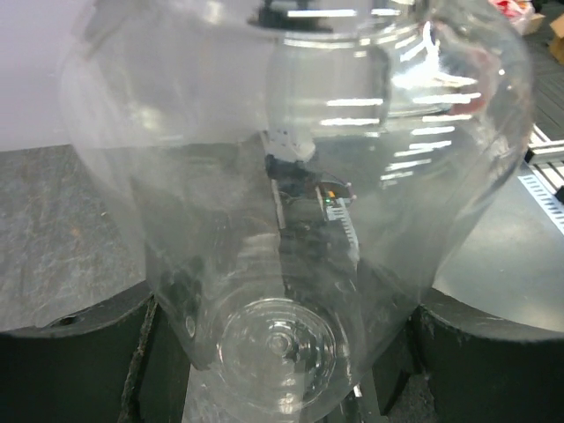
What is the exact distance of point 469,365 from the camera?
0.194 ft

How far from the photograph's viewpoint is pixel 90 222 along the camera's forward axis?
2.082 feet

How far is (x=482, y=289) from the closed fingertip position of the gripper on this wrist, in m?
0.483

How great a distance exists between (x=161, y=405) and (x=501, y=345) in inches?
3.30

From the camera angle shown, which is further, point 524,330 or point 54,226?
point 54,226

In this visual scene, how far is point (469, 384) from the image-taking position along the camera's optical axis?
6.0cm

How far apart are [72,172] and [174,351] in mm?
760

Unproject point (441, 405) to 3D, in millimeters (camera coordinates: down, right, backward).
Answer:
(40, 32, -72)

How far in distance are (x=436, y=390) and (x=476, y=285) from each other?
20.64 inches

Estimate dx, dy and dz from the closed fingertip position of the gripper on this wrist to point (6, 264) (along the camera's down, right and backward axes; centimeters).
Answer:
(7.0, -47.6, -43.3)

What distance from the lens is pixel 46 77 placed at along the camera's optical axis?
2.334 ft

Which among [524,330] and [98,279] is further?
[98,279]

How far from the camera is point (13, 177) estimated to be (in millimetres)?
723

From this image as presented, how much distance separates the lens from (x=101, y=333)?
66 millimetres

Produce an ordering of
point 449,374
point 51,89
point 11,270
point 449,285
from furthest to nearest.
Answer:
1. point 51,89
2. point 11,270
3. point 449,285
4. point 449,374

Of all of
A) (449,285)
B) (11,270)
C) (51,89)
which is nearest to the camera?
(449,285)

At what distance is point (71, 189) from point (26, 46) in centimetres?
28.5

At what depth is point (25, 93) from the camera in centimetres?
73.0

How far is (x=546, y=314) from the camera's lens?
490 mm

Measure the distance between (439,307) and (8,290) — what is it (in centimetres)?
68.0

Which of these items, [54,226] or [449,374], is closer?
[449,374]

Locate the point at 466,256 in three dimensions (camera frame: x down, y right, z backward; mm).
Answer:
(71, 291, -556)

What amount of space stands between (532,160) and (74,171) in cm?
94.3

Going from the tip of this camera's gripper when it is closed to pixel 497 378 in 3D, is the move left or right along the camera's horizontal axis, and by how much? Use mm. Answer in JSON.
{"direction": "right", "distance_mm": 35}

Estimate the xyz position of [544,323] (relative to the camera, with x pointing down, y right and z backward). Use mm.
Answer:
(156, 362, -481)

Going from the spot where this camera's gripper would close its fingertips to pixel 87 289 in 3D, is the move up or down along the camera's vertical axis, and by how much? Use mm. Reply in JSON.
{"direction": "down", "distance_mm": 103}

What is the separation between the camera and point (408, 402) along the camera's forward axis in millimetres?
88
